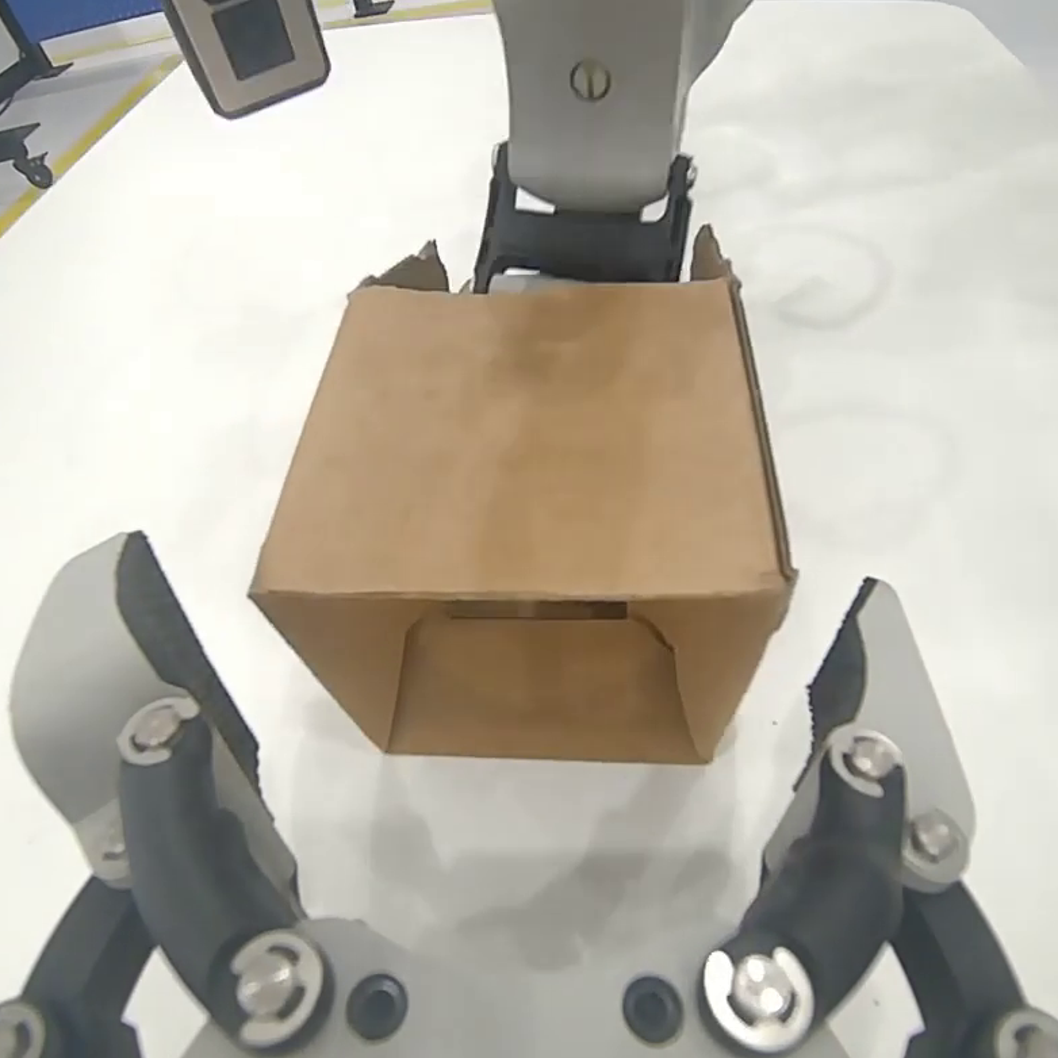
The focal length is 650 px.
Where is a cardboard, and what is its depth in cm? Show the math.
Location: (528, 543)
Opposite edges: (273, 519), (777, 492)
Size in pixels = √((777 - 273)² + (519 - 492)²) = 505 px
Actual size ≈ 8.2 cm
Depth = focal length × actual size / size in pixels = 650 × 8.2 / 505 = 10.6 cm
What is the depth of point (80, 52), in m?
2.67
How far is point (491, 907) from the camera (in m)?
0.14
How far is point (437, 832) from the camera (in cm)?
15.2
